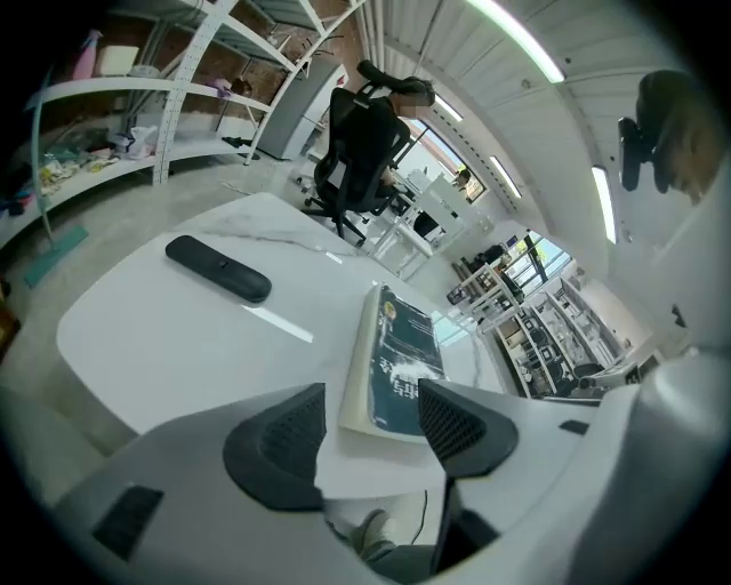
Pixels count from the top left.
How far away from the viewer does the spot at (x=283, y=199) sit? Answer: About 125.9cm.
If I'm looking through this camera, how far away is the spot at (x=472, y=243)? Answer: About 474.1cm.
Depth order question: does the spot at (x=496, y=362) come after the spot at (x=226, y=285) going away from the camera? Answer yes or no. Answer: Yes.
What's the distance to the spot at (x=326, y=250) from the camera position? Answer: About 38.0cm.
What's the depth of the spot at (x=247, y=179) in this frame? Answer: About 110.0cm.
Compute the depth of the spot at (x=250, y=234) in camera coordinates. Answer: About 26.4cm.
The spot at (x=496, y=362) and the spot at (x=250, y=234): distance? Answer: About 325.8cm.
